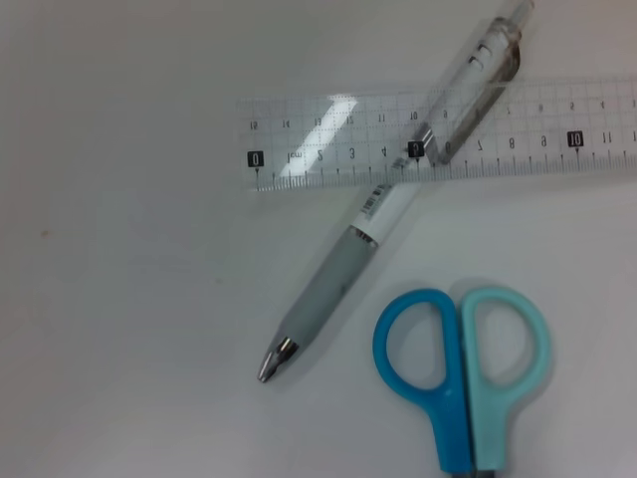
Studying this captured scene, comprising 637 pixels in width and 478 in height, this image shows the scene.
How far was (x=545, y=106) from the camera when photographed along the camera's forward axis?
193 millimetres

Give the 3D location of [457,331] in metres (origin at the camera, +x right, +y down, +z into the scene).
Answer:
(0.041, 0.028, 0.188)

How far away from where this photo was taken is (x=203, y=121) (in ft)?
0.688

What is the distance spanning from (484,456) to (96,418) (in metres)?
0.122

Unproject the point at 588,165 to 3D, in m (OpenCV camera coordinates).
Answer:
(0.082, -0.023, 0.188)

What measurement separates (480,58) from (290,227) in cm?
8.4

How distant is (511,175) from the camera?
0.616 ft

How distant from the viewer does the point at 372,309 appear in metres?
0.196

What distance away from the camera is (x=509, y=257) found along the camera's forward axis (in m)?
0.195

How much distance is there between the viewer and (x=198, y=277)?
201 mm

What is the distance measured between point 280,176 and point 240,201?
2.2 cm

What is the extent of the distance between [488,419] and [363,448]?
1.54 inches

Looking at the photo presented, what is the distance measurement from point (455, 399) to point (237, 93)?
125 mm

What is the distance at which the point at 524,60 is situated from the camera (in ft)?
0.669

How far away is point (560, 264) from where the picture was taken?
19.3 cm

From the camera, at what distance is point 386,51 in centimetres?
20.8

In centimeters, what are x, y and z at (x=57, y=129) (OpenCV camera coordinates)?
(-9.4, -3.9, 21.4)

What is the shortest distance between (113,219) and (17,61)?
0.232ft
